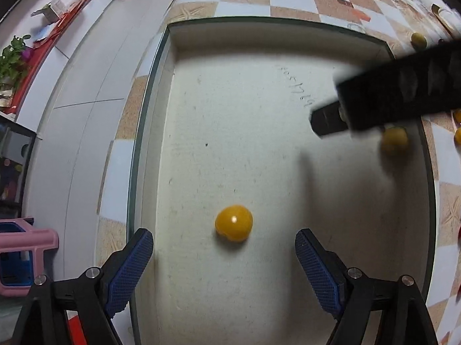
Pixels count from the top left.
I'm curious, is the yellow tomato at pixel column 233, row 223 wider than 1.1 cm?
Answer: yes
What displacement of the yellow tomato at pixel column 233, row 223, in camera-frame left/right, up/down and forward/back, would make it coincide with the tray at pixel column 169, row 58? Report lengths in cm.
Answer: left 5.2 cm; up 12.6 cm; forward 3.5 cm
